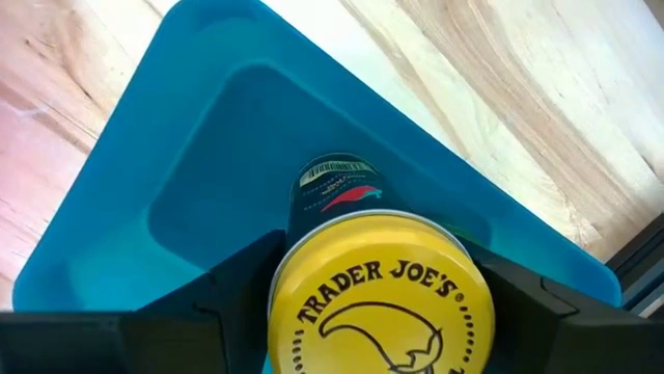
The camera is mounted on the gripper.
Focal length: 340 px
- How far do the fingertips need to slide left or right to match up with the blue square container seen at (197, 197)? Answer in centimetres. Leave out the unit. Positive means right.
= -7.9
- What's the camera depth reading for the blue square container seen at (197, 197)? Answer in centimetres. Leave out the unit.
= 17.1
